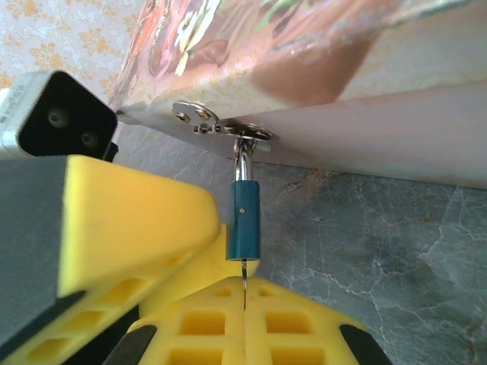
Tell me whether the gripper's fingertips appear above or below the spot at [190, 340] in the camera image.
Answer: above
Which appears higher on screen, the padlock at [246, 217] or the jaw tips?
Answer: the padlock at [246, 217]
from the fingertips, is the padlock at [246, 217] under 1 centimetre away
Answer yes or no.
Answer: no
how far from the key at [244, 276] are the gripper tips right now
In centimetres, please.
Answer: 0.5 centimetres
